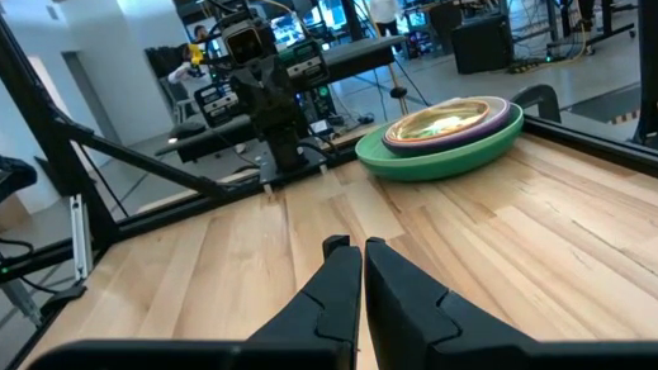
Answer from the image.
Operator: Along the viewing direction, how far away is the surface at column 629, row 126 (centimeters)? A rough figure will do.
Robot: about 249cm
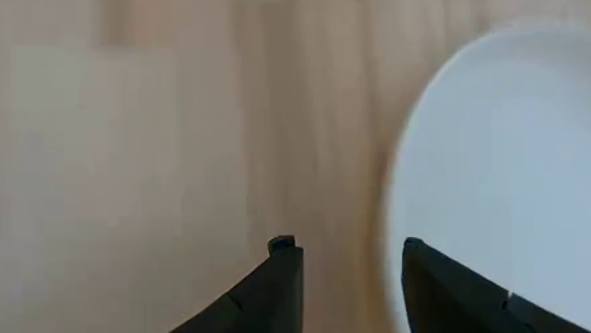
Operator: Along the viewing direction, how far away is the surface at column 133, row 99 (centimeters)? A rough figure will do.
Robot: about 14cm
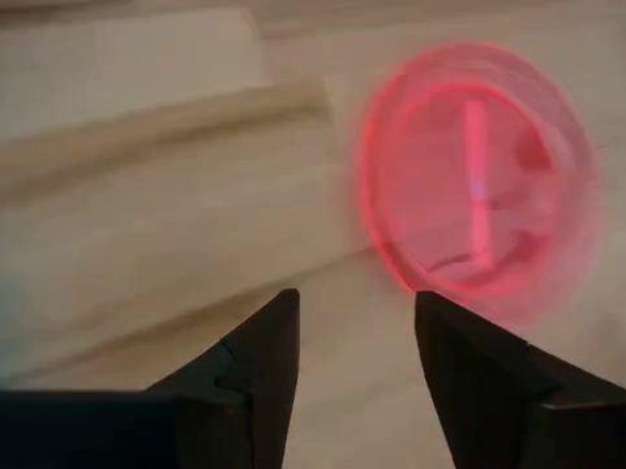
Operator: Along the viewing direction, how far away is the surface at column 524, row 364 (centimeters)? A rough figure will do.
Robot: about 7cm
